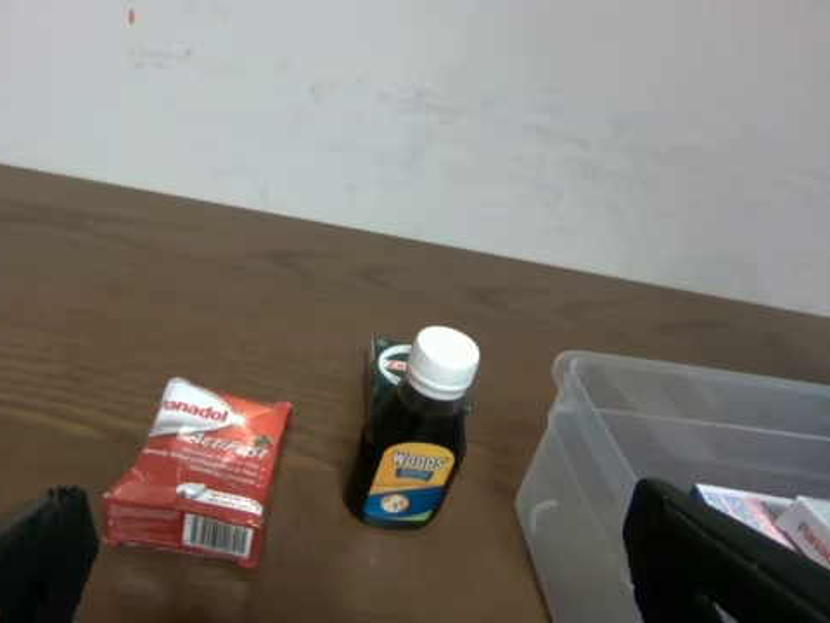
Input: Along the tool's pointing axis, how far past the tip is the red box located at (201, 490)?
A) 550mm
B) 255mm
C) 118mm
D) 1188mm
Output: C
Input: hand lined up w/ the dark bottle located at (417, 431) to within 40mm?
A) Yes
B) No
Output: B
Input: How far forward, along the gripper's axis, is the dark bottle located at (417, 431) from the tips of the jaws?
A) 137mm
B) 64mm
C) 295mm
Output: A
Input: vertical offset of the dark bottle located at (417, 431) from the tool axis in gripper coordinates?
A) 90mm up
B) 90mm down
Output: B
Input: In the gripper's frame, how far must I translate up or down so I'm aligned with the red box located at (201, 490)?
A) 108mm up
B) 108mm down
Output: B
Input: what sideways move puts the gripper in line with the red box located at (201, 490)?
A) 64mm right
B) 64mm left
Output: B
